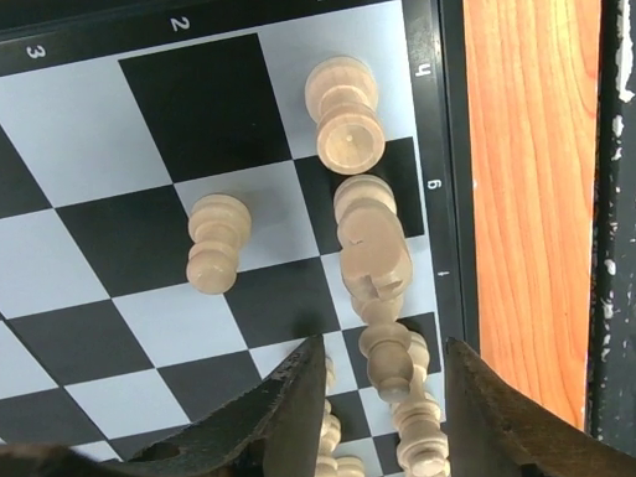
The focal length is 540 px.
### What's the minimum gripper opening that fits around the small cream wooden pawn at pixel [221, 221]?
1.2 centimetres.

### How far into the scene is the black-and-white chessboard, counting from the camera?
12.6 centimetres.

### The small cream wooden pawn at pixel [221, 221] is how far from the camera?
13.7 centimetres.

